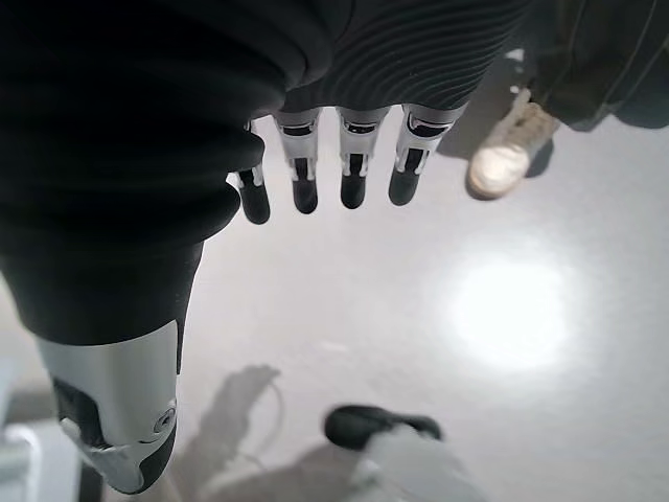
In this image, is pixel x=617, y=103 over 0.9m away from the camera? nope
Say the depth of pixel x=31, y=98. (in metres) 0.037m
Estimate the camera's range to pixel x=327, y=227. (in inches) 26.2in
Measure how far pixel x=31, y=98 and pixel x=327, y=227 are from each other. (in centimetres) 63.0cm
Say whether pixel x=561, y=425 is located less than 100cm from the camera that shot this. yep
